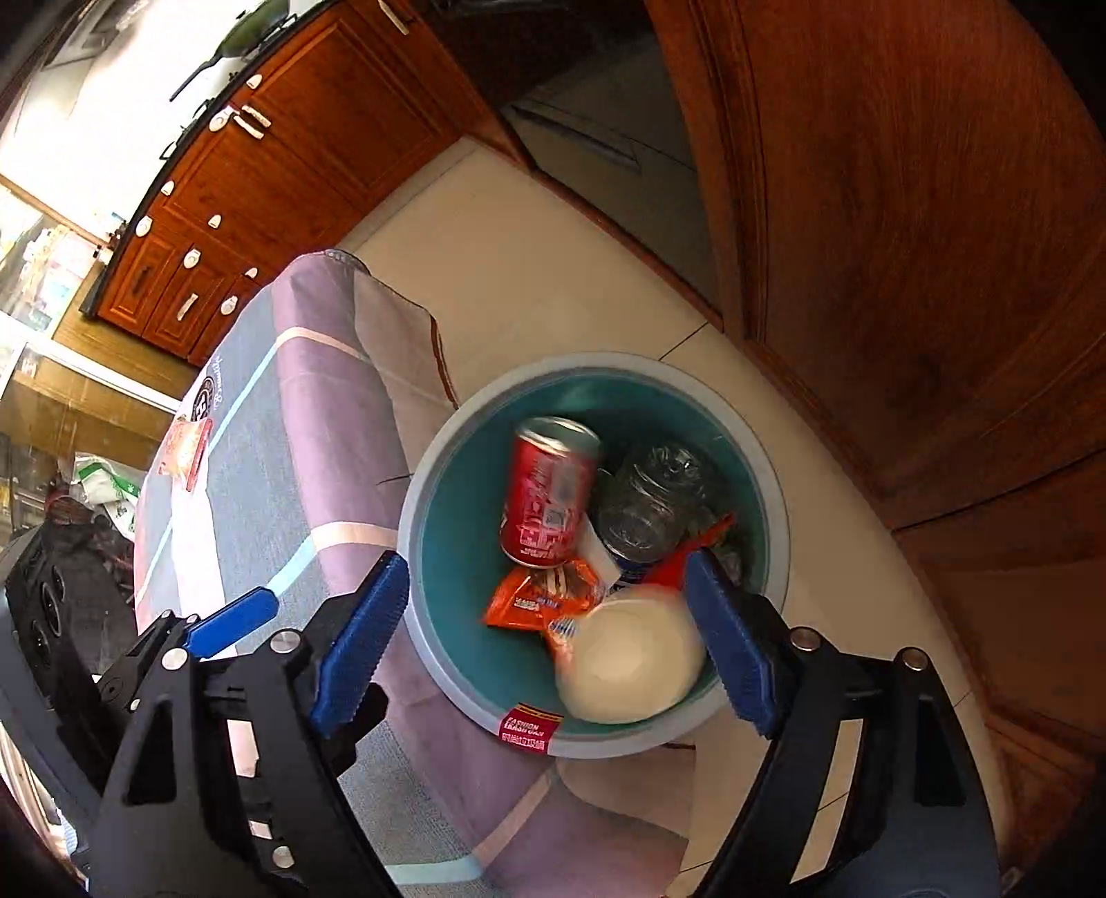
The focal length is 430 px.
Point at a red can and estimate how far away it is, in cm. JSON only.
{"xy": [554, 463], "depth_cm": 27.3}
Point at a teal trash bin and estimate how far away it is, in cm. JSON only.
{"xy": [631, 400], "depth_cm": 25.8}
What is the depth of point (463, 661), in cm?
24.5
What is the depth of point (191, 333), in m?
1.061
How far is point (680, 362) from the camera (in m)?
0.665
